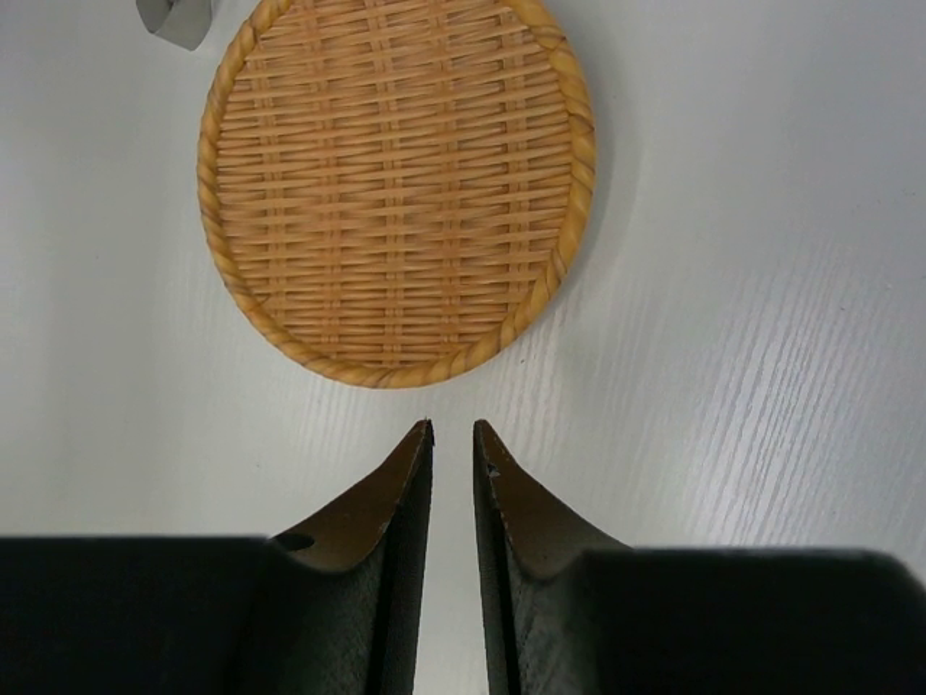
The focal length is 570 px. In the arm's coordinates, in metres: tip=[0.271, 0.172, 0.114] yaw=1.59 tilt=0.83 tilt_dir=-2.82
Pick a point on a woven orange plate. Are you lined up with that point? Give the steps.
Woven orange plate: pixel (397, 165)
Where the gripper would land if lowered vertically: (524, 380)
Gap right in the image ≈ -0.053 m
Gap up in the image ≈ 0.090 m
Image right, in the arm's axes = (cos(yaw), sin(yaw)) = (cos(1.59), sin(1.59)) = (-0.019, 1.000)
Image up, in the arm's axes = (-sin(yaw), cos(yaw)) = (-1.000, -0.019)
Move = gap right × image right + gap up × image up = -0.053 × (-0.019, 1.000) + 0.090 × (-1.000, -0.019) = (-0.089, -0.055) m
Goal = tip + move = (0.271, 0.172) + (-0.089, -0.055) = (0.182, 0.117) m
Distance to move = √((-0.089)² + (-0.055)²) = 0.105 m
Lined up (within 0.02 m)? 0.105 ≥ 0.02, so no
